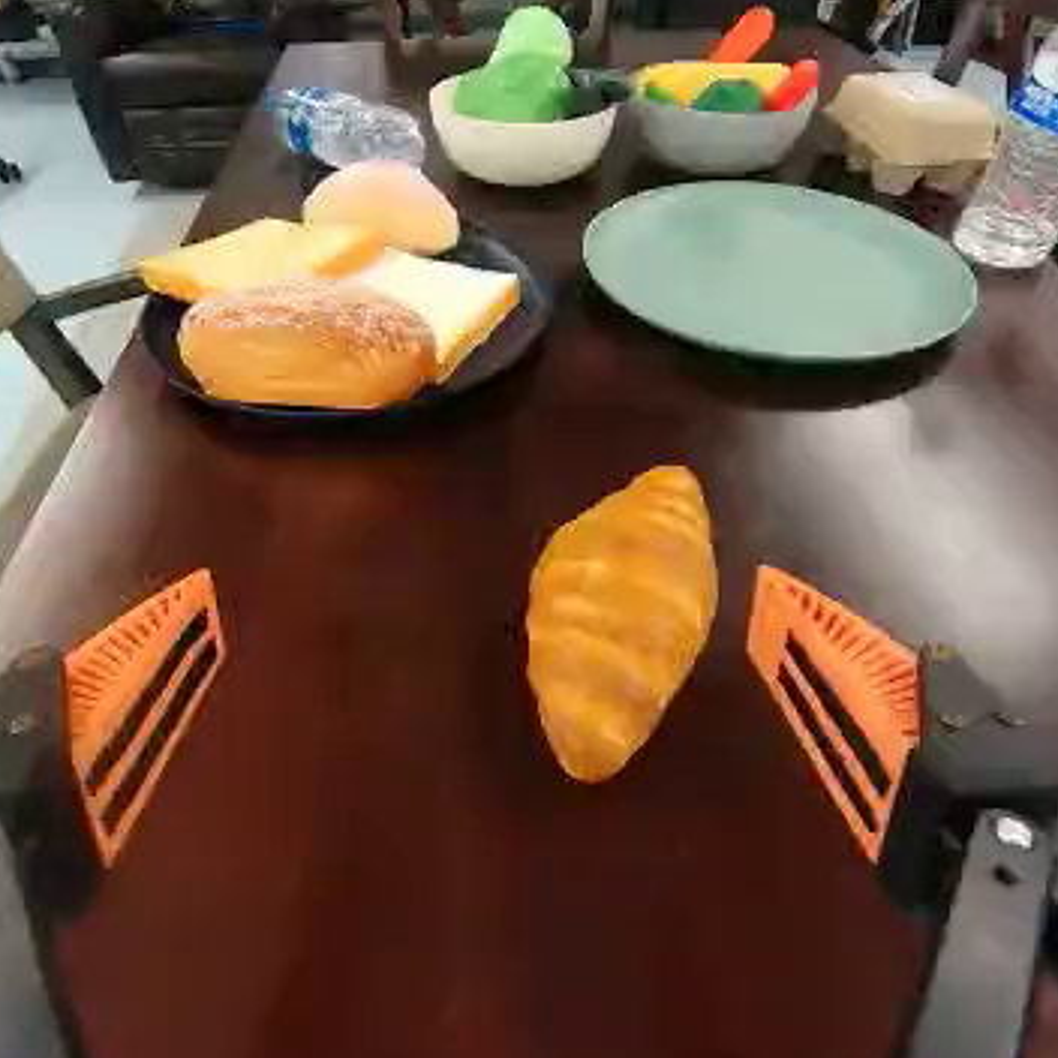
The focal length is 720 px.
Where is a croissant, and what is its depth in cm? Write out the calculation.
Pixel: (623, 626)
Opposite edges: (524, 625), (710, 625)
Apparent span = 710 − 524 = 186 px
Actual span ≈ 6.5 cm
Distance from the camera = focal length × actual span / apparent span = 720 × 6.5 / 186 = 25.2 cm
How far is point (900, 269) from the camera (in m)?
0.497
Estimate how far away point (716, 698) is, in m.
0.262
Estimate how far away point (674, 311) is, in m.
0.458
